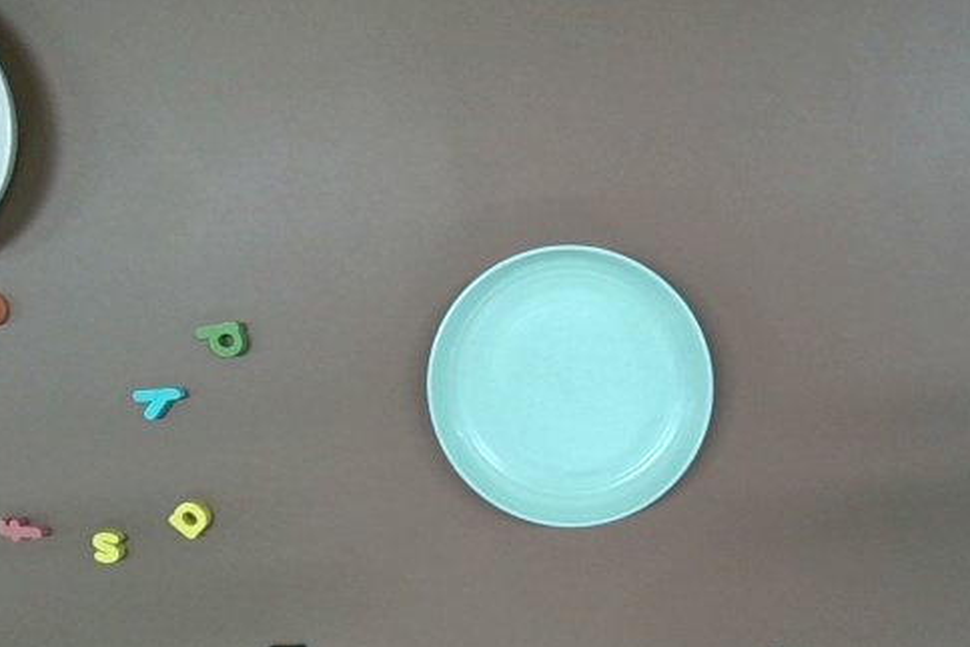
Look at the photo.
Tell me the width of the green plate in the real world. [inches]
approx. 7.8 in
